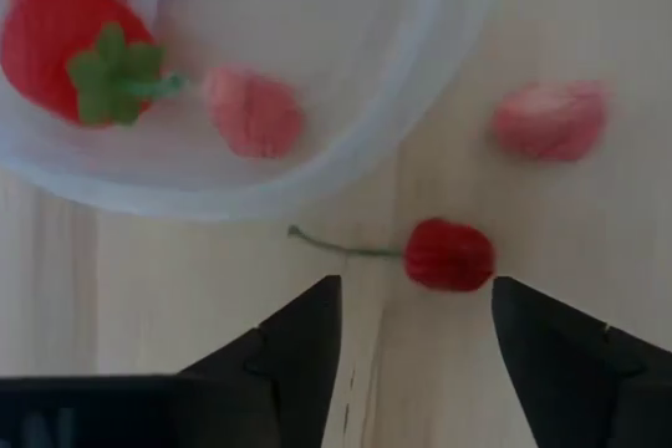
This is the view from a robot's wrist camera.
Question: Panning a tight window horizontally from the strawberry at (77,49) toward the green stem at (294,232): is that a pan to the left or right?
Answer: right

Question: If the picture were mirrored vertically, on which side of the green stem at (294,232) would the strawberry at (77,49) show up, left or right?
Answer: left

